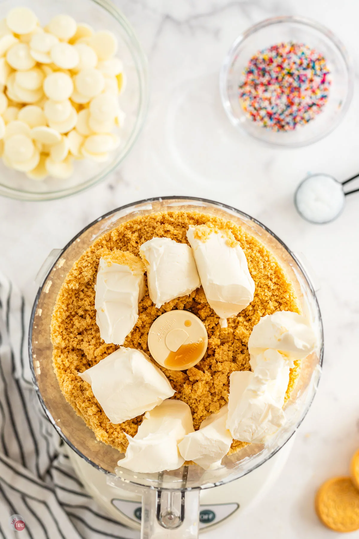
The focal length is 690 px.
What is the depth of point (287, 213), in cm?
59.5
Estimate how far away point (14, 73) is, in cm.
55.6
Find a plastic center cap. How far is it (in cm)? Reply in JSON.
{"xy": [177, 340], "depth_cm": 43.8}
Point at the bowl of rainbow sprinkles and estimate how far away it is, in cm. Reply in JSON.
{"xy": [286, 81], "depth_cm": 61.2}
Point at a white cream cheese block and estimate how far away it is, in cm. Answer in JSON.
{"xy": [221, 271], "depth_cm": 42.9}
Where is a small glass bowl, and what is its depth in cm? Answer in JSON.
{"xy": [286, 35], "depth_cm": 61.9}
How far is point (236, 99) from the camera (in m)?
0.617
